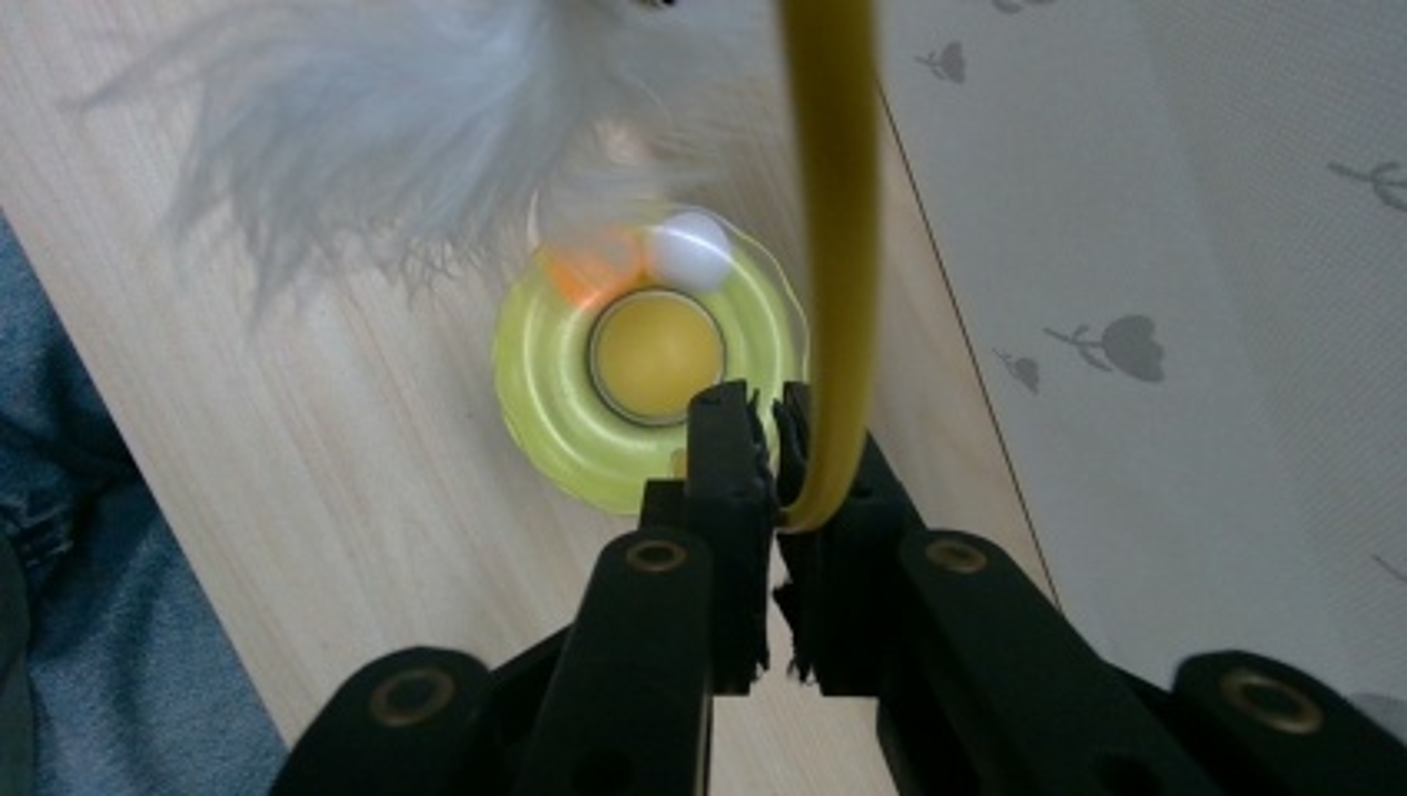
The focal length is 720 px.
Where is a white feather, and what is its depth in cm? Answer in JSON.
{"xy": [413, 124], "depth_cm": 22.4}
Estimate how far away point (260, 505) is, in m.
0.224
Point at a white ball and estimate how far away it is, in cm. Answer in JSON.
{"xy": [691, 250], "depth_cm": 18.6}
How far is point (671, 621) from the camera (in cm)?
6.2
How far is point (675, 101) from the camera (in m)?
0.242
